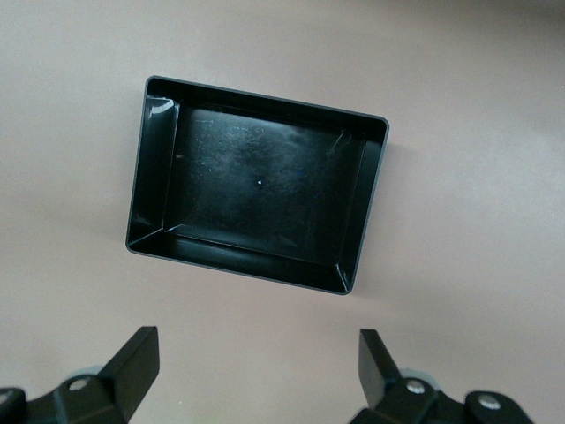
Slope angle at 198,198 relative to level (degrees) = 0
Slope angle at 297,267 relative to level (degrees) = 87
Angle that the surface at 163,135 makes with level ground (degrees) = 86
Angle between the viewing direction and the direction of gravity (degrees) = 8
